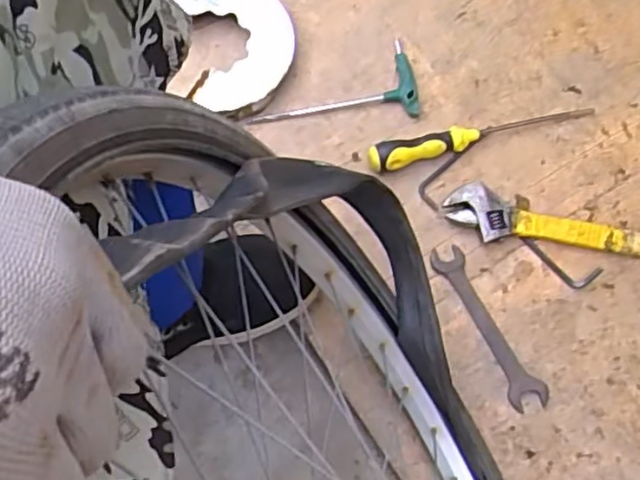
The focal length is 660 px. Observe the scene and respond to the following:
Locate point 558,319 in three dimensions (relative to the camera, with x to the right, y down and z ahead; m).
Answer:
(0.238, 0.079, 0.660)

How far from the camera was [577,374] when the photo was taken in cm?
64.2

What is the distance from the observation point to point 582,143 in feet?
2.349

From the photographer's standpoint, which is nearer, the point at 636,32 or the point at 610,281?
the point at 610,281

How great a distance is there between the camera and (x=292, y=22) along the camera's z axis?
2.388 feet

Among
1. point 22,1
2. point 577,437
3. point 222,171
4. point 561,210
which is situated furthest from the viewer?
point 561,210

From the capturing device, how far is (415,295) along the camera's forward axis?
0.574 metres

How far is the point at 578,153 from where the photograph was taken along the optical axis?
0.714 metres

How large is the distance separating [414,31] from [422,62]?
0.041m

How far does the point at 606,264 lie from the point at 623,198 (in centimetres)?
7.8

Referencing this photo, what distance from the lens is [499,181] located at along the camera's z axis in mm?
700

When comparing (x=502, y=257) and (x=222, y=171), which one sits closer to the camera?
(x=222, y=171)

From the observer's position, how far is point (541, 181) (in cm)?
70.1

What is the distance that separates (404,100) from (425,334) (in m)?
0.281

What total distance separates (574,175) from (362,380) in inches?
12.41

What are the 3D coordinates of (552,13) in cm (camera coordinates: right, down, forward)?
(26.7, -26.0, 76.1)

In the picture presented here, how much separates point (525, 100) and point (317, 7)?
258 millimetres

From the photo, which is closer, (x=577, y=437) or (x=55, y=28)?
(x=55, y=28)

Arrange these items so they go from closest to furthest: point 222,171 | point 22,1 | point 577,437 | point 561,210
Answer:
point 22,1 → point 222,171 → point 577,437 → point 561,210

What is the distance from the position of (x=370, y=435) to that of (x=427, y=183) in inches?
10.39

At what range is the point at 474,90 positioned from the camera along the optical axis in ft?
2.408

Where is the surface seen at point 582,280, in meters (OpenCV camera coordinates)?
(0.265, 0.041, 0.669)

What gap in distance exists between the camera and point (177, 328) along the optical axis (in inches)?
23.02
